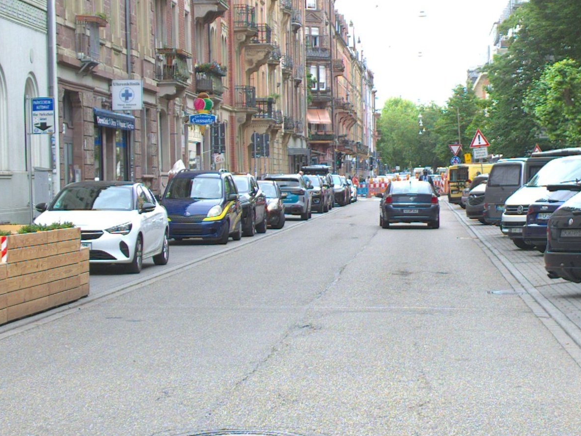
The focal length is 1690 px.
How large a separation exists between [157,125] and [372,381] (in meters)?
37.9

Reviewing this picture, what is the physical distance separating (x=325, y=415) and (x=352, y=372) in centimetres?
237

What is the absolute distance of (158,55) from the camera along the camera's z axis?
164 ft

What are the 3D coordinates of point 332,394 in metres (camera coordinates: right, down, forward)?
(0.29, 1.23, 11.86)

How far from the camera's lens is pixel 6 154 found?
112 ft

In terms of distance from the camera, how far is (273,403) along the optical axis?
37.2 feet

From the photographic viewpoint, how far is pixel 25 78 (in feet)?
113

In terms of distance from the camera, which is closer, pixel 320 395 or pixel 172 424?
pixel 172 424

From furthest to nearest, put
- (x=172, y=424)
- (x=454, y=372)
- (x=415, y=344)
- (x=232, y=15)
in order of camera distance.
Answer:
(x=232, y=15) > (x=415, y=344) > (x=454, y=372) > (x=172, y=424)

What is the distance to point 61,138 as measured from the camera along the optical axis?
3768 centimetres

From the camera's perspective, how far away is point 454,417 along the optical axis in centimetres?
1089

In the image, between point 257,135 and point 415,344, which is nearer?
point 415,344

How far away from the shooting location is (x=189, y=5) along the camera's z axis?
191ft

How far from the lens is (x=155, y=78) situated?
49656mm

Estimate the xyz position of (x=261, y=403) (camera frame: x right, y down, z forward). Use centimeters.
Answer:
(-19, 123, 1131)

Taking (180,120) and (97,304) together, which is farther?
(180,120)

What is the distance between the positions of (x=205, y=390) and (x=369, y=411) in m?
1.51

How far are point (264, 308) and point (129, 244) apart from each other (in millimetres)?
6534

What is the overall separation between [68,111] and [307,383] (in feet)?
75.7

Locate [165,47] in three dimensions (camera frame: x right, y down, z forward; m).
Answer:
(-3.81, -5.17, 51.59)

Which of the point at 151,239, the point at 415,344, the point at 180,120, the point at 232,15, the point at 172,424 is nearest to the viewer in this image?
the point at 172,424

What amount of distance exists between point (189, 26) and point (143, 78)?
34.6ft

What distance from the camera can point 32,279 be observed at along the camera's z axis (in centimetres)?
1779
